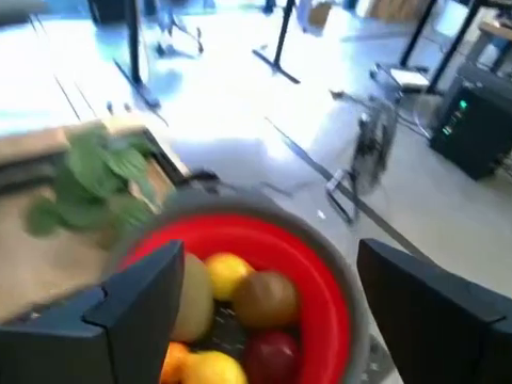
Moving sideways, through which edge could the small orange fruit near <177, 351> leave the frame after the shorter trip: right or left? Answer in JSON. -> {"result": "left"}
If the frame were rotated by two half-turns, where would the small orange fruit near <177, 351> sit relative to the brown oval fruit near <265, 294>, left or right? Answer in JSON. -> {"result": "left"}
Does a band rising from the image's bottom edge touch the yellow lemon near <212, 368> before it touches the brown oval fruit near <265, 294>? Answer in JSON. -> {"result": "yes"}
